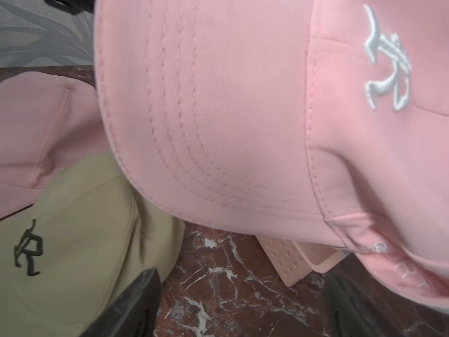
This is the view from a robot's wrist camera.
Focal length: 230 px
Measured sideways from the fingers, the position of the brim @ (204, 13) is 1.4 cm to the left.
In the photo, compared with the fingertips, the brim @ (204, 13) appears higher.
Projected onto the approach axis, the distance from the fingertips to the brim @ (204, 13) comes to 2.9 cm.
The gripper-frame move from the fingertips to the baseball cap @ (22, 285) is 21.6 cm to the left, 12.3 cm down and 8.0 cm forward.
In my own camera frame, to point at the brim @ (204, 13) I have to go up.
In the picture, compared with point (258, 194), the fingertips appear lower.
